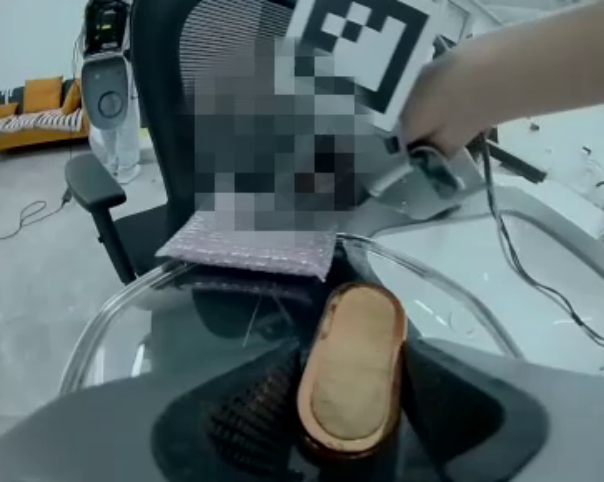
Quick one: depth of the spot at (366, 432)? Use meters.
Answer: 0.082
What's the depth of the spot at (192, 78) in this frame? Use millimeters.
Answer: 211
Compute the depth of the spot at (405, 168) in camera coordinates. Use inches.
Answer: 4.8
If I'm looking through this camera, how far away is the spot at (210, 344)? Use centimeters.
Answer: 16.2
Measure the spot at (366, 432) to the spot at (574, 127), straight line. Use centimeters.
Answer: 509.6
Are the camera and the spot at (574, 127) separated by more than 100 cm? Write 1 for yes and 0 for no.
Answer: 1
